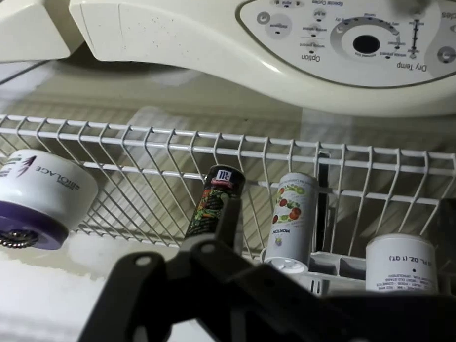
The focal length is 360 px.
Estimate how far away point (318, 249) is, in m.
0.52
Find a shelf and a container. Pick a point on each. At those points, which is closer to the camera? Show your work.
Shelf: pixel (251, 139), depth ≈ 36.5 cm
Container: pixel (290, 219), depth ≈ 32.8 cm
Comparison: 32.8 < 36.5
Answer: container
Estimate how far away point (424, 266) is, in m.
0.40
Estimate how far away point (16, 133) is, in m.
0.39
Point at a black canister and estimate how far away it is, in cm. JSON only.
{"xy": [209, 204], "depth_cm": 34.4}
